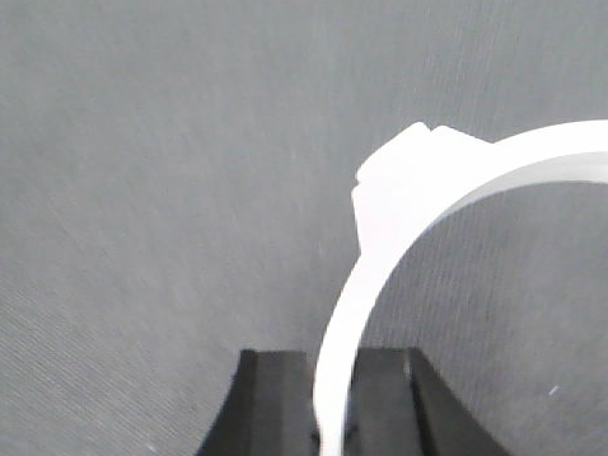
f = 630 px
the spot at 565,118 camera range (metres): 0.265
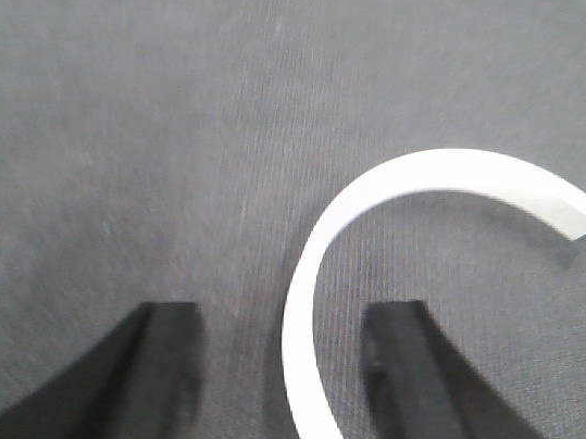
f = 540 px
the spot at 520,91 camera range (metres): 0.291
